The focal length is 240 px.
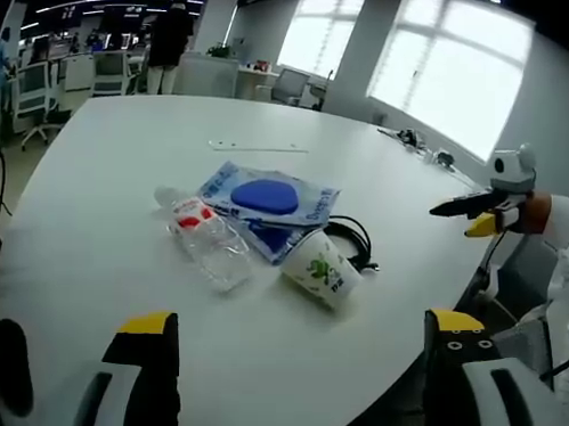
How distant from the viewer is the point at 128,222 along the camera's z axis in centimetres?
29.5

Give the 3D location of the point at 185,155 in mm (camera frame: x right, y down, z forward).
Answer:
(-221, -126, 490)

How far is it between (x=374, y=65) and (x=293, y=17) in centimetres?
238.5

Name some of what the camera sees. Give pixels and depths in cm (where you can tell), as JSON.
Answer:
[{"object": "blue packet", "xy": [266, 203], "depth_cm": 35.2}, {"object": "clear plastic bottle", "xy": [209, 245]}, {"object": "tipped paper cup", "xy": [322, 270], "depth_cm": 26.2}, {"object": "white table", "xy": [133, 155], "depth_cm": 43.5}, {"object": "thin strip", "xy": [257, 147], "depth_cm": 62.6}, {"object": "coiled black cable", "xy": [358, 236]}]

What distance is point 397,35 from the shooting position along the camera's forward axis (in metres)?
2.135

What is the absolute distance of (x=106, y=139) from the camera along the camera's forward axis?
1.501 ft

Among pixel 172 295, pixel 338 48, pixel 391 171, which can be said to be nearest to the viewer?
pixel 172 295

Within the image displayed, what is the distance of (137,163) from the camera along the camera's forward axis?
417 millimetres

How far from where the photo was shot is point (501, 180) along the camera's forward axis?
25.7cm

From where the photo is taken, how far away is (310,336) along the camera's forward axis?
9.51 inches

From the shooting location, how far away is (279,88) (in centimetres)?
297.8

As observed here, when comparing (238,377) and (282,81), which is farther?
(282,81)

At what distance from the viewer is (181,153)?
49.5 centimetres

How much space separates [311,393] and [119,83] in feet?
9.491

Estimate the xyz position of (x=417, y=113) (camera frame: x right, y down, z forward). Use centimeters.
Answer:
(146.8, -111.5, 221.2)

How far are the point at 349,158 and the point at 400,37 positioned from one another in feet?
8.714

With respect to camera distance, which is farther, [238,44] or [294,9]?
[238,44]

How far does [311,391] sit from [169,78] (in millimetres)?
2909
